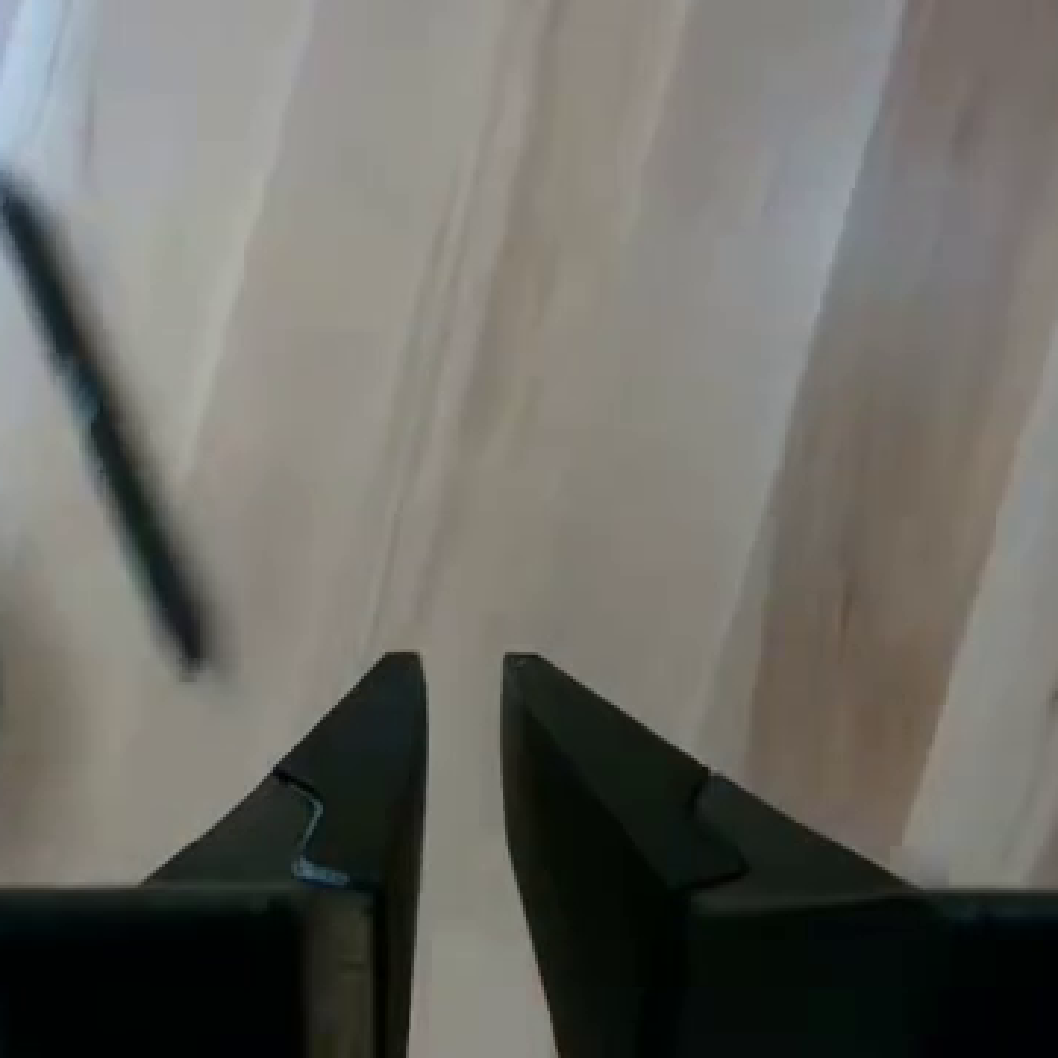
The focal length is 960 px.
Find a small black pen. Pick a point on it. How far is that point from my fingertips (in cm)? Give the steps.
Where the fingertips would meet: pixel (479, 703), depth ≈ 11.0 cm
Small black pen: pixel (16, 210), depth ≈ 25.5 cm
Forward = object depth - fingertip depth = 25.5 - 11.0 = 14.5 cm
Right of the fingertips ≈ -11.1 cm
Down from the fingertips ≈ -10.7 cm
Distance = sqrt(forward^2 + right^2 + down^2) = sqrt(14.5^2 + (-11.1)^2 + (-10.7)^2) = 21.2 cm
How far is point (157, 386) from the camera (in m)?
0.241
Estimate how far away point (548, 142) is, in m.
0.218
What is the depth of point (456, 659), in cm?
21.7
